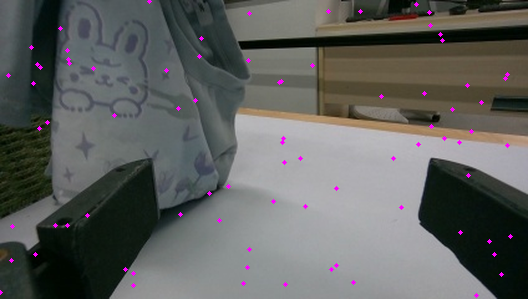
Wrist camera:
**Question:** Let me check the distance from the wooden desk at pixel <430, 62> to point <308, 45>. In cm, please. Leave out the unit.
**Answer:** 59.7

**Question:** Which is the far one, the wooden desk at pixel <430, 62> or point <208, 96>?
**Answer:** wooden desk at pixel <430, 62>

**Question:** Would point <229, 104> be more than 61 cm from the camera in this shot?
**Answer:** No

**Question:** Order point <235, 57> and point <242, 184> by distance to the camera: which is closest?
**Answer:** point <235, 57>

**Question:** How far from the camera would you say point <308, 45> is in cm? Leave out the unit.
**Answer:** 118.4

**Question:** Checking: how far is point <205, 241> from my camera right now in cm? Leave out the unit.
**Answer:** 25.4

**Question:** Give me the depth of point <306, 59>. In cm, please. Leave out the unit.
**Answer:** 153.7

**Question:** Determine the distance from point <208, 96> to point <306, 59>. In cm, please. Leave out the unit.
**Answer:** 137.2

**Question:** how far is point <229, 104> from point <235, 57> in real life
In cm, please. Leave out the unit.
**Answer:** 5.0

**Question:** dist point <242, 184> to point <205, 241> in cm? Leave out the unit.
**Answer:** 9.7

